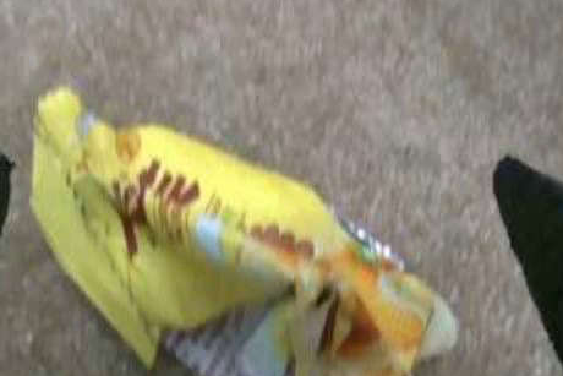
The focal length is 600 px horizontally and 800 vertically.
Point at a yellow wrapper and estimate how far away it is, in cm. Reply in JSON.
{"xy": [179, 234], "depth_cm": 12.9}
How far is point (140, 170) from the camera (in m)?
0.15
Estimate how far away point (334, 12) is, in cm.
23.9
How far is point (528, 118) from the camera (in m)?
0.22
